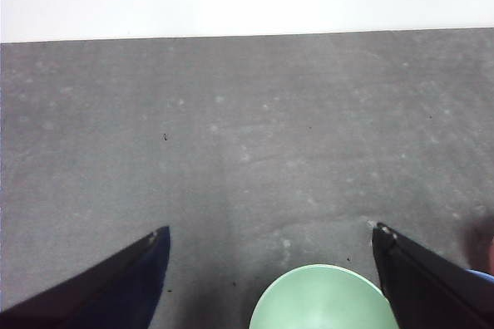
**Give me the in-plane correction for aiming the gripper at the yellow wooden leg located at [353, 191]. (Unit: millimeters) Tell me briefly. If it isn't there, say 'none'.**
none

